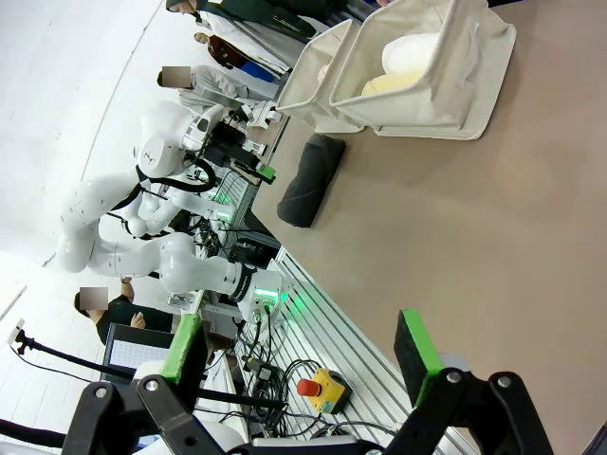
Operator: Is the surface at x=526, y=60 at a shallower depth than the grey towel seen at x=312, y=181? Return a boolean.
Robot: True
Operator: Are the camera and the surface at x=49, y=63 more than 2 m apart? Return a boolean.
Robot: True
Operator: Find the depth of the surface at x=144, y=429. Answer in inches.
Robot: 3.5 in.
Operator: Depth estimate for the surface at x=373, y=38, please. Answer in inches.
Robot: 23.2 in.
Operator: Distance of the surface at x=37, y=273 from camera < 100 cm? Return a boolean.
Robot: False
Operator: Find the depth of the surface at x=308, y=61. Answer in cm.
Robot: 85.6 cm.
